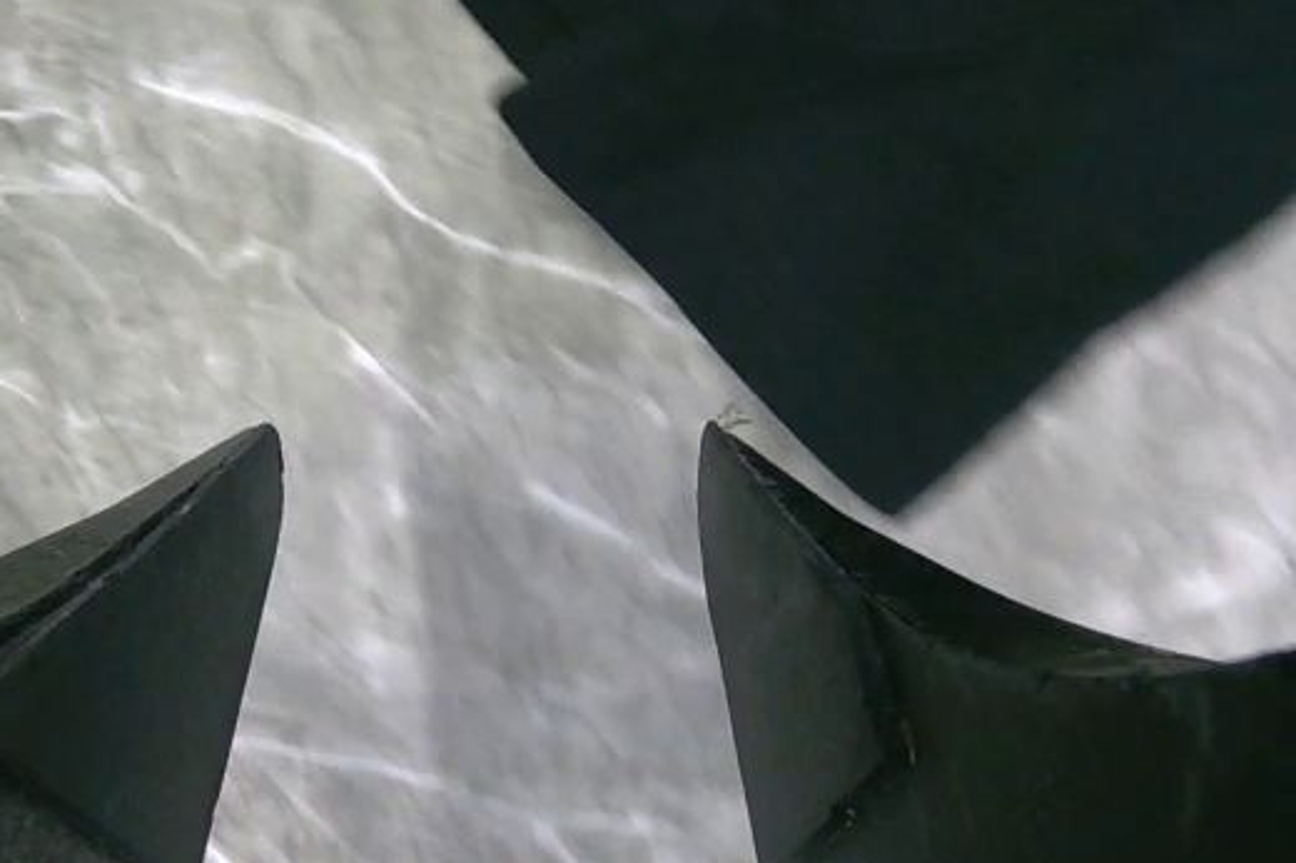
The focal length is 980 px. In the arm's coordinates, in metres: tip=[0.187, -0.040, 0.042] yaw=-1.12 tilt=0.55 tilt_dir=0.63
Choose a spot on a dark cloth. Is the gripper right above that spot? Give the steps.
Dark cloth: pixel (900, 41)
Spot straight below the gripper: (512, 364)
Offset right in the picture ≈ 0.061 m
Offset up in the picture ≈ 0.059 m
Picture right, in the arm's axes = (cos(yaw), sin(yaw)) = (cos(-1.12), sin(-1.12)) = (0.436, -0.900)
Picture up, in the arm's axes = (-sin(yaw), cos(yaw)) = (0.900, 0.436)
Move = offset right * picture right + offset up * picture up = 0.061 * (0.436, -0.900) + 0.059 * (0.900, 0.436) = (0.080, -0.029) m
New position = tip + move = (0.187, -0.040) + (0.080, -0.029) = (0.267, -0.069) m
Length of the move = sqrt(0.080^2 + (-0.029)^2) = 0.085 m
Lined up (within 0.02 m)? 0.085 >= 0.02, so no
